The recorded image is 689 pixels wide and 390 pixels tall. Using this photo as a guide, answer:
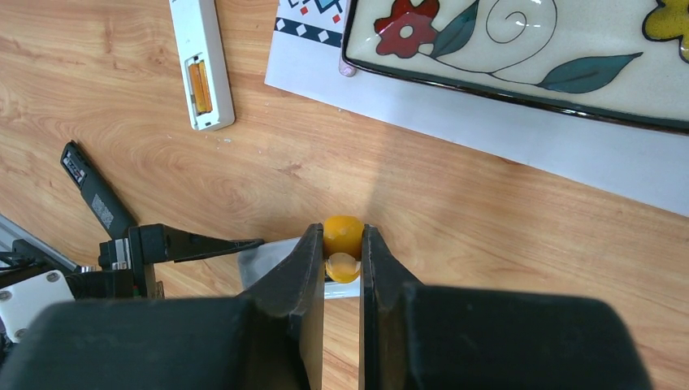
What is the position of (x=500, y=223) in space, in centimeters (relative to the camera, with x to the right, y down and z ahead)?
(10.0, 1.9, 21.6)

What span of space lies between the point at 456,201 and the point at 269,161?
6.09 inches

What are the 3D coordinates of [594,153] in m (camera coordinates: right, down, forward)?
(0.138, -0.022, 0.188)

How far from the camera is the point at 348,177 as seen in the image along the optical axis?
0.859ft

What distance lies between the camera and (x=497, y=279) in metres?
0.22

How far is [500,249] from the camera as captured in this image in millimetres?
218

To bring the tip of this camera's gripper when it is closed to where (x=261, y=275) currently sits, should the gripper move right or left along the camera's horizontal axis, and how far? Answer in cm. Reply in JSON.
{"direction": "left", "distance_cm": 5.8}

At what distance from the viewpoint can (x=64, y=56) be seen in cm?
42.5

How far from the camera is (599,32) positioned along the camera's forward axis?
6.90 inches

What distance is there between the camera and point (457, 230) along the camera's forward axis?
229 millimetres

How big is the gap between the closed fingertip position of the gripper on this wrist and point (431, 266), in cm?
11.7

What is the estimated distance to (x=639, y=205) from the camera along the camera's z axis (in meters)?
0.18

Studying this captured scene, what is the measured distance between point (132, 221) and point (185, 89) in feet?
0.56

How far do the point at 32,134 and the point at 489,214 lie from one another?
0.59 m

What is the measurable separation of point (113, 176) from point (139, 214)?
0.06 m

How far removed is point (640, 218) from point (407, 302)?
8.40 inches

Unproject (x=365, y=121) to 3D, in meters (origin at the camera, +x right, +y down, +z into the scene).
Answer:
(0.018, -0.052, 0.252)

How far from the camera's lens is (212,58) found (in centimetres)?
29.2

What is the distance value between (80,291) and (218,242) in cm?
12.4

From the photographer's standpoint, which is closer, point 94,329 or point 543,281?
point 94,329

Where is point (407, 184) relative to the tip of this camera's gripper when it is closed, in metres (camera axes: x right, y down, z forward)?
(0.052, -0.024, 0.093)

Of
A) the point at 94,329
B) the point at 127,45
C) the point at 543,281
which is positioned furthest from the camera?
the point at 127,45

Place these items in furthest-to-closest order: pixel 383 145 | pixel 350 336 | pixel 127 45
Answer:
pixel 127 45 → pixel 350 336 → pixel 383 145

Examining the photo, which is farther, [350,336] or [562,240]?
[350,336]

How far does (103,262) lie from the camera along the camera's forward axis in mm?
186

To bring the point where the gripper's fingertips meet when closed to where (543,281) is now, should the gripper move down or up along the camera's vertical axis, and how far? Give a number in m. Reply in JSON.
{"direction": "down", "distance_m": 0.035}

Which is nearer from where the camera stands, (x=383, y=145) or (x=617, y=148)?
(x=617, y=148)
